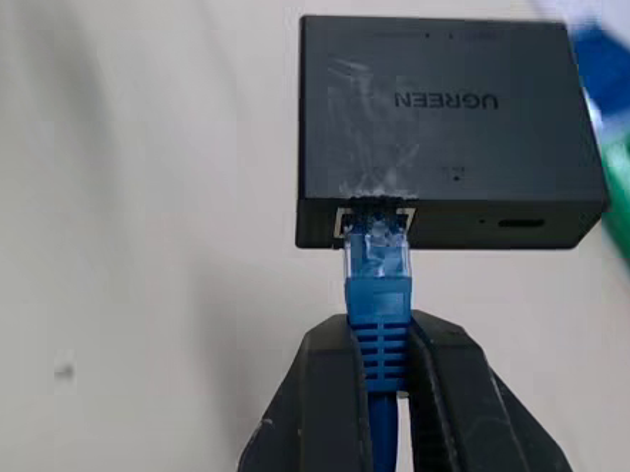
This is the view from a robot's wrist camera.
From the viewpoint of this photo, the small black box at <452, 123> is 9.8 cm away.
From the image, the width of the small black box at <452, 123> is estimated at 5.1 cm.
